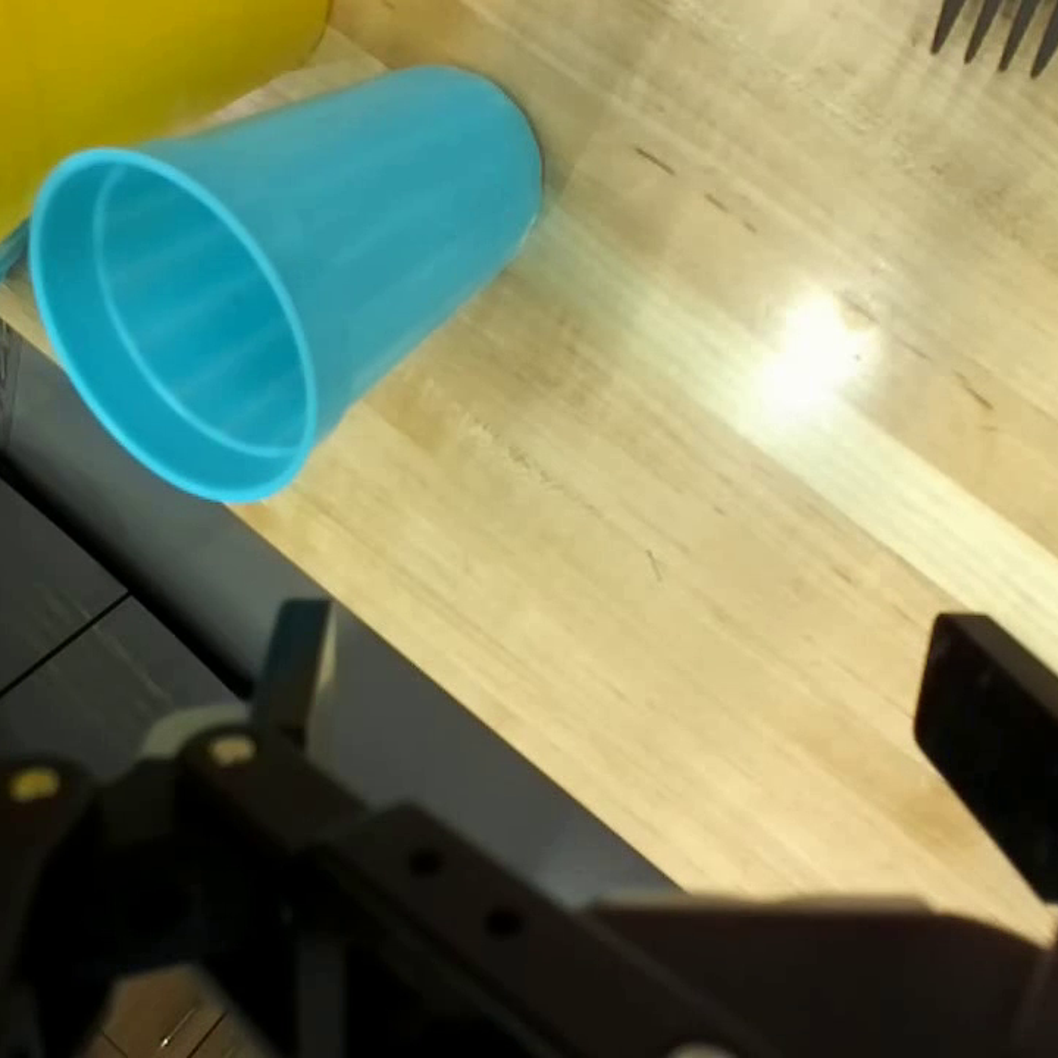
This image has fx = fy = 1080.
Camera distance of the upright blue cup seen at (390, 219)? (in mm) roughly 218 mm
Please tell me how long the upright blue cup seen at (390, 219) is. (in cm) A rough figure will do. roughly 12 cm
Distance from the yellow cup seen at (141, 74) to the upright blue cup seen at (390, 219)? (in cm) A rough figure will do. roughly 7 cm
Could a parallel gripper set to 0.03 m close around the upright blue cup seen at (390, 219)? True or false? false
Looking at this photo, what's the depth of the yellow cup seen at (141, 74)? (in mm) roughly 236 mm
